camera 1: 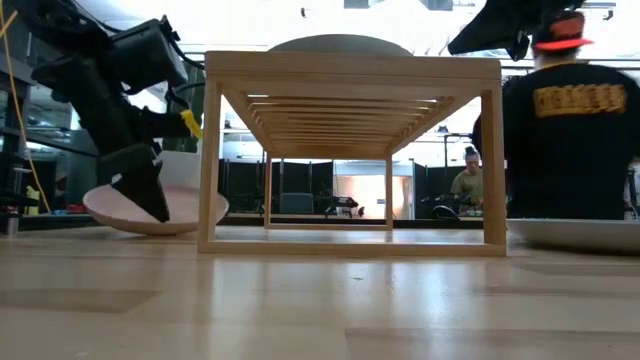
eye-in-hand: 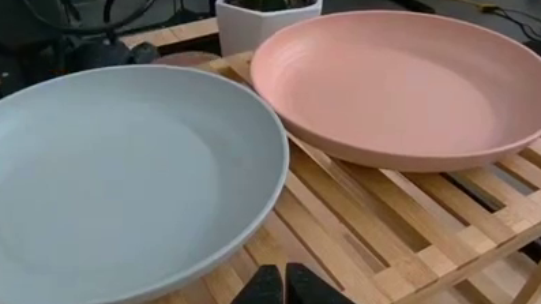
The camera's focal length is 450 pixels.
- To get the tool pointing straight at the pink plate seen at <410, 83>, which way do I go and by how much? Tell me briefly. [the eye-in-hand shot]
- Translate 11cm right and 3cm up.
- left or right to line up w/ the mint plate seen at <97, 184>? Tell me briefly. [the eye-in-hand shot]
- Left, as far as I can tell.
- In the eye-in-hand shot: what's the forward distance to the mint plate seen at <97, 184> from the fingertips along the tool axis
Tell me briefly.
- Roughly 14cm ahead of the tips.
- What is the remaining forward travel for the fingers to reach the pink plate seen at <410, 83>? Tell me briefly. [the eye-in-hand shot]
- 23cm more.
